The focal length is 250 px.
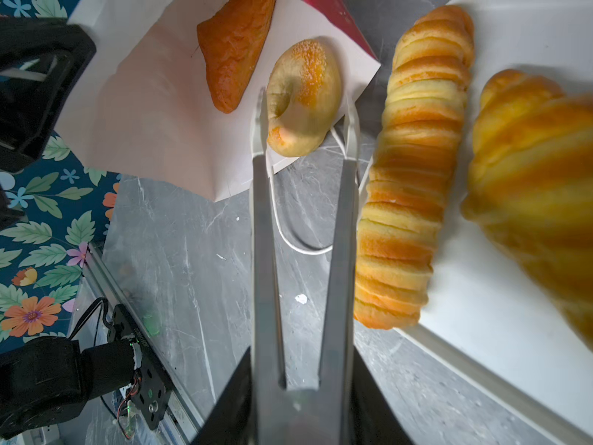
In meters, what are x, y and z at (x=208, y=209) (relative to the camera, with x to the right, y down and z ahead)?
(-0.115, -0.017, 0.333)

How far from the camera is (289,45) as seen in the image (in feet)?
0.856

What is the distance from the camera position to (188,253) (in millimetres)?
354

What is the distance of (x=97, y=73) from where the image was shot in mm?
154

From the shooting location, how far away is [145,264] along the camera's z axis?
1.393 ft

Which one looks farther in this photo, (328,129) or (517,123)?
(328,129)

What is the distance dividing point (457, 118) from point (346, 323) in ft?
0.482

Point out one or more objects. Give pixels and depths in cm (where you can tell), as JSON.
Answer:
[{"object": "plaited loaf", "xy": [412, 173], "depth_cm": 15.4}, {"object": "ring doughnut", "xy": [303, 96]}, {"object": "orange-brown triangular pastry", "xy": [232, 50], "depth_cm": 27.3}, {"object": "croissant", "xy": [562, 193], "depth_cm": 10.4}]

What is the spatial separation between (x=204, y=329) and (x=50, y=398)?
0.170 meters

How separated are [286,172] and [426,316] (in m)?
0.172

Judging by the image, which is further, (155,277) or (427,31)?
(155,277)

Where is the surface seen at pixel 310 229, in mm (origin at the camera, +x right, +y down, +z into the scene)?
(14, 6, 238)

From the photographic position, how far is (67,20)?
0.132 metres

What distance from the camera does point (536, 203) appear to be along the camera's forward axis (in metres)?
0.110

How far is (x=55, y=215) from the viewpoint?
52.6cm

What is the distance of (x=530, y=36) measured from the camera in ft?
0.491

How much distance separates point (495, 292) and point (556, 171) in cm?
7.8

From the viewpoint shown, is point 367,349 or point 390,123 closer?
point 390,123
